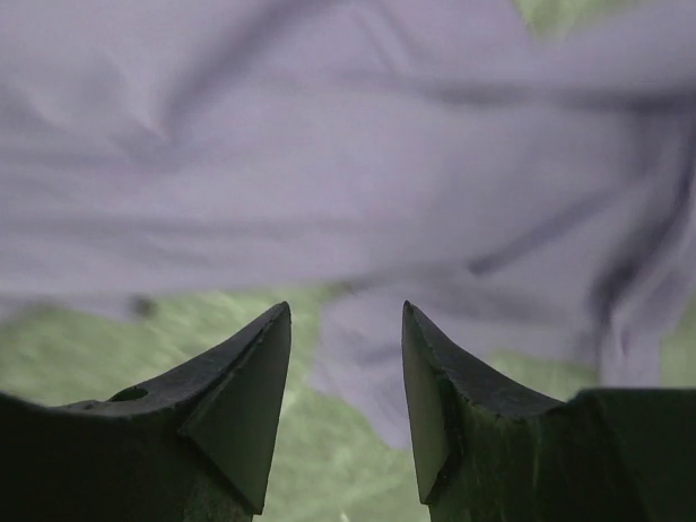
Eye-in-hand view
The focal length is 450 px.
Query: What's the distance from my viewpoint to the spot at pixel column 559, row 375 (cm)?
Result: 25.9 centimetres
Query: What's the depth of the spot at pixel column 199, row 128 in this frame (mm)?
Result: 249 millimetres
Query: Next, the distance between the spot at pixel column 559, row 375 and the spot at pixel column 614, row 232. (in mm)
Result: 89 millimetres
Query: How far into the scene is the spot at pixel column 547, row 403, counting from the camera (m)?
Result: 0.068 metres
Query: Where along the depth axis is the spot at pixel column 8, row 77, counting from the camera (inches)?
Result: 10.0 inches
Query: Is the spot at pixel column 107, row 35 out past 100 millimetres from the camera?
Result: yes
